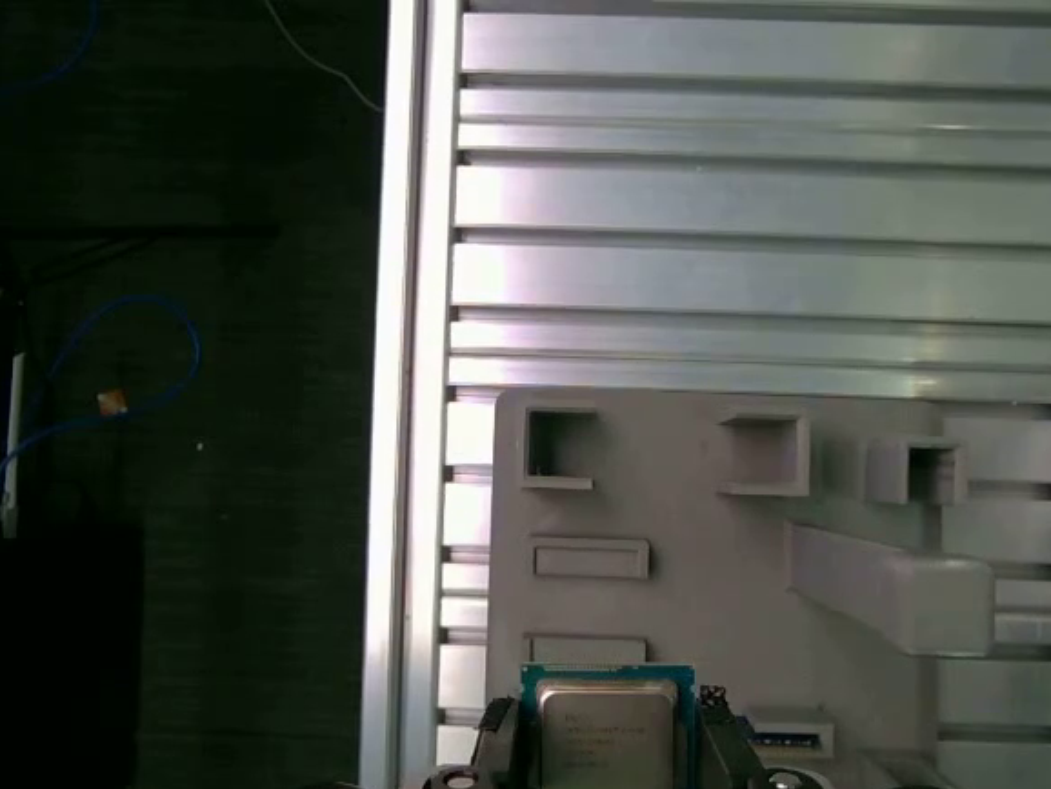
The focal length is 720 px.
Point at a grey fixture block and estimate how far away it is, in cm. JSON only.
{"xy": [926, 600], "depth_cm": 20.8}
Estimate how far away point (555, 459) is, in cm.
35.1
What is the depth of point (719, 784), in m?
0.115
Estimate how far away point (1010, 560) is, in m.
0.352
